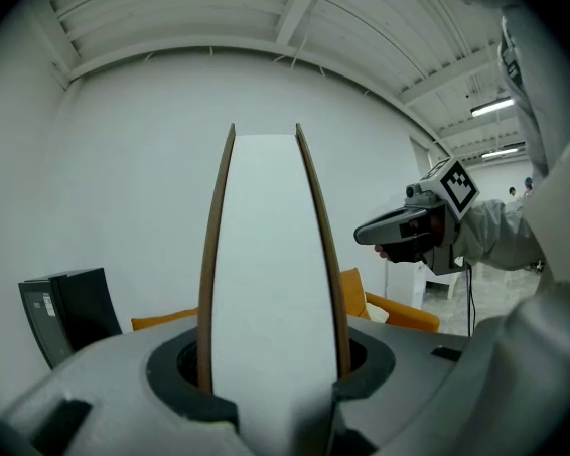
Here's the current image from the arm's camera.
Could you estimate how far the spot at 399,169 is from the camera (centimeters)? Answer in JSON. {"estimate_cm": 152.4}
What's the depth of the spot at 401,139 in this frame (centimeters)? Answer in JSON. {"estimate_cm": 167.6}
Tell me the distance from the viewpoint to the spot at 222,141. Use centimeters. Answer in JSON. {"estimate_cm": 83.3}
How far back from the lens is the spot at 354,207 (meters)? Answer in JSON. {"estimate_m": 1.179}
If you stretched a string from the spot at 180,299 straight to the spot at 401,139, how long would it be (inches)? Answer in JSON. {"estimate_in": 114.3}
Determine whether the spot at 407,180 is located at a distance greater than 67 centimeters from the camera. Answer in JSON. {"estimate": true}
